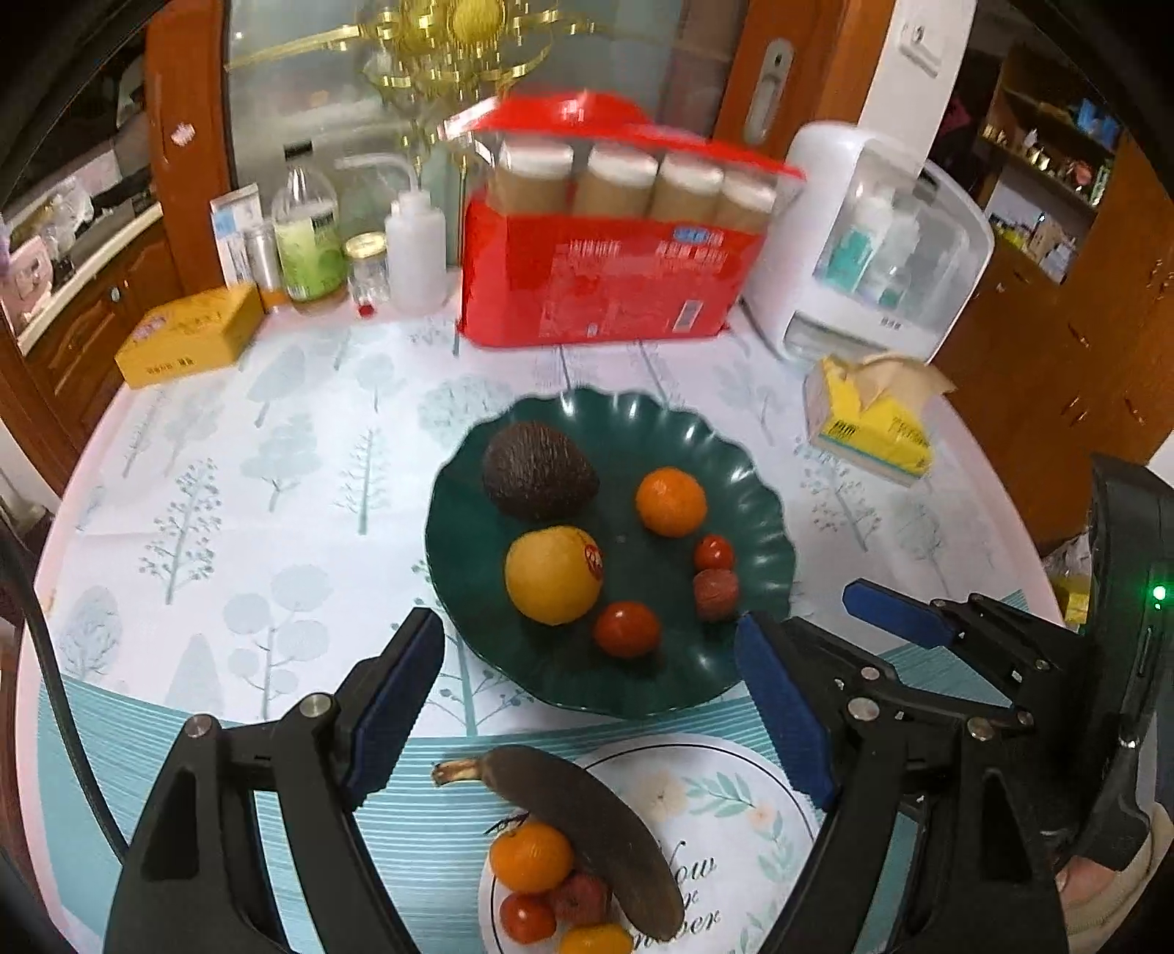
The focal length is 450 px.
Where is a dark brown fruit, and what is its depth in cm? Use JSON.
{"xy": [536, 475], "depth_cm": 25.3}
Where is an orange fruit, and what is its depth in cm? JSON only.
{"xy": [670, 501], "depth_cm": 27.6}
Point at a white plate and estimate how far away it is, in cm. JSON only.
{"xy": [731, 826], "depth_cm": 19.7}
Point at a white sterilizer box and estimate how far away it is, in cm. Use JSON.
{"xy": [874, 263], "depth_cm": 39.5}
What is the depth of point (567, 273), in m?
0.333
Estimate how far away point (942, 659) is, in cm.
27.3
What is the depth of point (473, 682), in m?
0.231
